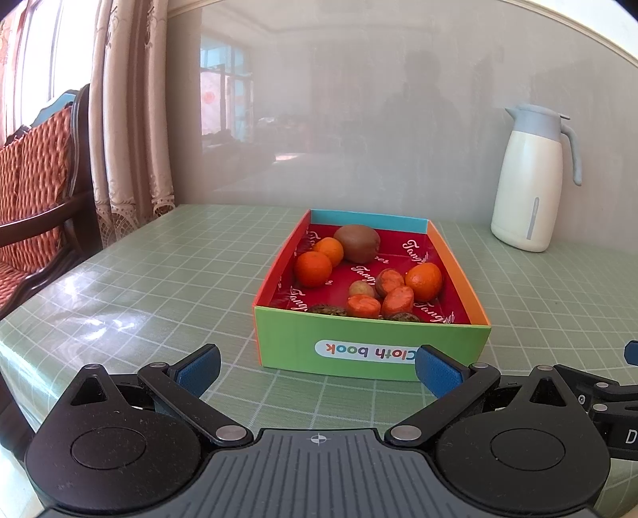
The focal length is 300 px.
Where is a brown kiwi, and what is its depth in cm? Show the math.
Position in the image: (357, 243)
Edge pixels: (339, 242), (379, 247)
Apparent size = sqrt((379 - 339)**2 + (247 - 242)**2) = 40 px
Actual size ~ 5.1 cm
Distance = focal length * actual size / apparent size = 300 * 5.1 / 40 = 38.2 cm
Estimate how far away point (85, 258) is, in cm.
63.9
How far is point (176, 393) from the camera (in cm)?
7.4
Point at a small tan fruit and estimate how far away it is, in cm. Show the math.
Position in the image: (361, 288)
Edge pixels: (348, 288), (374, 289)
Apparent size = sqrt((374 - 348)**2 + (289 - 288)**2) = 26 px
Actual size ~ 2.6 cm
Distance = focal length * actual size / apparent size = 300 * 2.6 / 26 = 30.0 cm
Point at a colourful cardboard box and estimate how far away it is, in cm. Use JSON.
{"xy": [371, 343], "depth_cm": 19.4}
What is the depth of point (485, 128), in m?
0.482
